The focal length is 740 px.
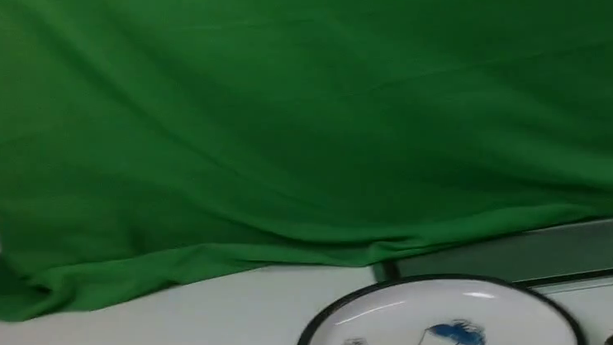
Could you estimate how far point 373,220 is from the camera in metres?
0.673

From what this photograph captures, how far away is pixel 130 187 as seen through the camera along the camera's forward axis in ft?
2.172

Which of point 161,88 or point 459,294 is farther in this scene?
point 161,88

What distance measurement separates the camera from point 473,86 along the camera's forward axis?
2.115 ft

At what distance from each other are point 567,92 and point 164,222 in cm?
37.5

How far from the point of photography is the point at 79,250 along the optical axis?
673mm

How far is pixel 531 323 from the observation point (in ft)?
1.641

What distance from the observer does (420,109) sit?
64.8 cm

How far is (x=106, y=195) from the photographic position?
2.176ft

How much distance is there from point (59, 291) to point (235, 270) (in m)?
0.145

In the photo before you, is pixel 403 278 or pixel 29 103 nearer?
pixel 403 278

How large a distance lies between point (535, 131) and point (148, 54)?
34.2cm

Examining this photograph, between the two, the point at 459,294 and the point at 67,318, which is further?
the point at 67,318

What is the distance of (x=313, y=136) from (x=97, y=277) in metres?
0.219

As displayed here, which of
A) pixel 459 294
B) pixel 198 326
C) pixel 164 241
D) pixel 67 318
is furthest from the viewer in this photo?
pixel 164 241

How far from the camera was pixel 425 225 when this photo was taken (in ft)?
2.191

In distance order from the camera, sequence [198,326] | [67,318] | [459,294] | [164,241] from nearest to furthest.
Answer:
[459,294]
[198,326]
[67,318]
[164,241]

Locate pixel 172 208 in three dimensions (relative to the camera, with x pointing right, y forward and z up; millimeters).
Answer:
(-117, 668, -32)

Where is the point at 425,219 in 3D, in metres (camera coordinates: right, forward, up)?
(0.109, 0.674, -0.043)

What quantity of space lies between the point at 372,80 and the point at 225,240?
193 mm

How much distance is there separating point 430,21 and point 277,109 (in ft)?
0.492

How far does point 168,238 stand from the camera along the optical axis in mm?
676

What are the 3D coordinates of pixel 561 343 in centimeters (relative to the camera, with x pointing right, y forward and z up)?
(16.4, 46.6, -11.0)
